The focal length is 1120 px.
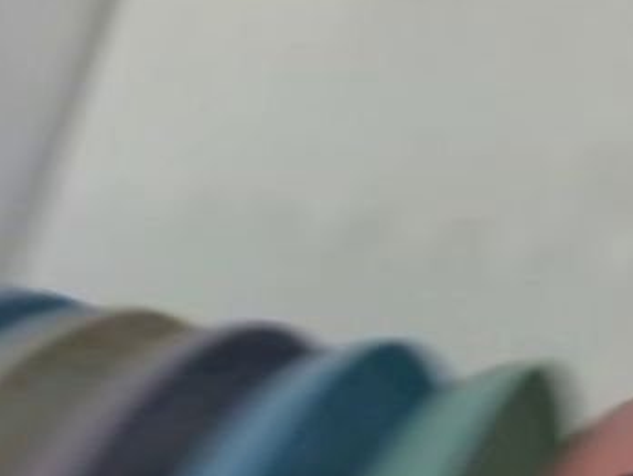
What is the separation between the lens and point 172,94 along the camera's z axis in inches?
18.10

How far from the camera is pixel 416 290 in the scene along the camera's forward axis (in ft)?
1.228

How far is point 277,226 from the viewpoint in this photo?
0.413 m

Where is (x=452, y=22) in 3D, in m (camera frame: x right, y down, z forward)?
(0.049, -0.077, 0.403)

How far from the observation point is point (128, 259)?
443 millimetres

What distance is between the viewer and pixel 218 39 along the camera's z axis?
45.8cm

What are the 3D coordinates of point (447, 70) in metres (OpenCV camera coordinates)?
(0.046, -0.059, 0.397)

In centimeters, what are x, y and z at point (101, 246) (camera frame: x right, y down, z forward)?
(-8.5, 0.4, 45.3)

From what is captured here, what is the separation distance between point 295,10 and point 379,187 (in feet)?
0.294

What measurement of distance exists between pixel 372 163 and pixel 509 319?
82 millimetres

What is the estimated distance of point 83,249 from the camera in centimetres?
45.8

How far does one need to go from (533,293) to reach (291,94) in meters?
0.132

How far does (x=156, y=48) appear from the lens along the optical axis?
18.62 inches

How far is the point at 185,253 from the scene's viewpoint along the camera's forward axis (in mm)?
431

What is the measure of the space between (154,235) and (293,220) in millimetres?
63

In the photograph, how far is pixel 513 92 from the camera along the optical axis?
0.380 metres

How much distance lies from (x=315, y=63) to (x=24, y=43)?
0.129 m
